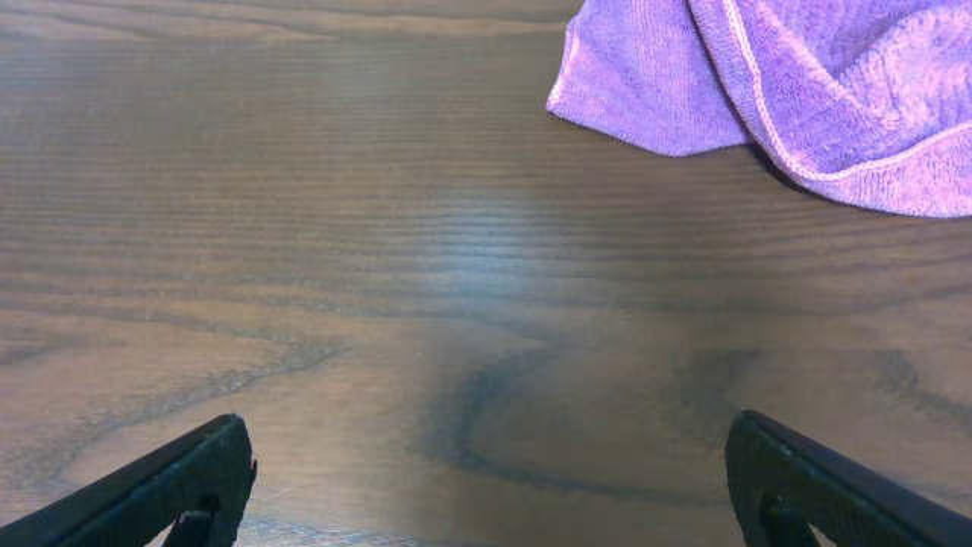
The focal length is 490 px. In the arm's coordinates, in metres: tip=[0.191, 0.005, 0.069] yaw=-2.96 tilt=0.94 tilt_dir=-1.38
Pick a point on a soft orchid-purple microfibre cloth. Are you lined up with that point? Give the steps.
Soft orchid-purple microfibre cloth: at (825, 78)
Where the gripper would land if lowered vertically: (484, 493)
Offset right in the image ≈ 0.137 m
Offset up in the image ≈ 0.150 m
Image right, in the arm's axes = (cos(yaw), sin(yaw)) = (cos(-2.96), sin(-2.96)) = (-0.984, -0.181)
Image up, in the arm's axes = (-sin(yaw), cos(yaw)) = (0.181, -0.984)
Move = offset right · image right + offset up · image up = 0.137 · (-0.984, -0.181) + 0.150 · (0.181, -0.984) = (-0.108, -0.172) m
New position = tip + move = (0.191, 0.005) + (-0.108, -0.172) = (0.083, -0.167) m
Length of the move = √((-0.108)² + (-0.172)²) = 0.203 m
Lined up (within 0.02 m)? 0.203 ≥ 0.02, so no
